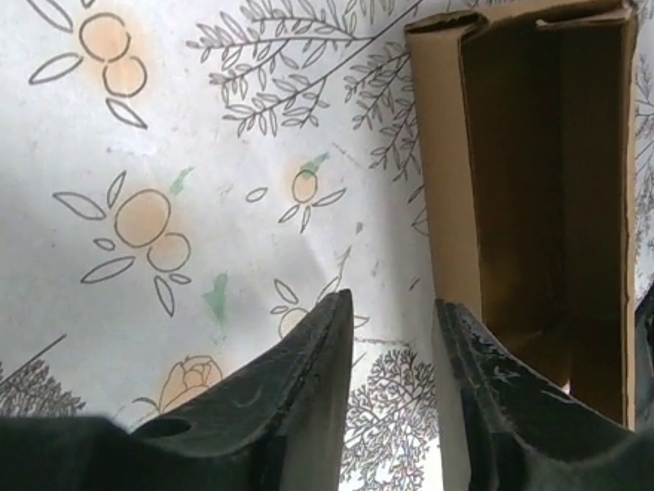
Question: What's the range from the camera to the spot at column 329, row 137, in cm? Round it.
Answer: 17 centimeters.

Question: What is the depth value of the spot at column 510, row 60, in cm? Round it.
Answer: Close to 20 centimeters.

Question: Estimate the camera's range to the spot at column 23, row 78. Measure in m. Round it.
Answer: It's about 0.12 meters away.

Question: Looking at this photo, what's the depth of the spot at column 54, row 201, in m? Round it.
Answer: 0.13 meters from the camera.

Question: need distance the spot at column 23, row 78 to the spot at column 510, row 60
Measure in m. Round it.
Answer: Estimated: 0.14 meters.

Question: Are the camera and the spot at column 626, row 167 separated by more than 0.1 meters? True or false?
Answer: true

